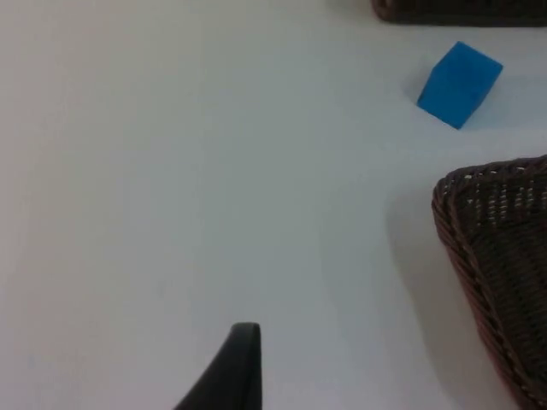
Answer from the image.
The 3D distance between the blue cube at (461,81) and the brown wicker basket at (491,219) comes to 13.1 centimeters.
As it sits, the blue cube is 4.8 centimeters tall.
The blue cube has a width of 5.3 centimeters.
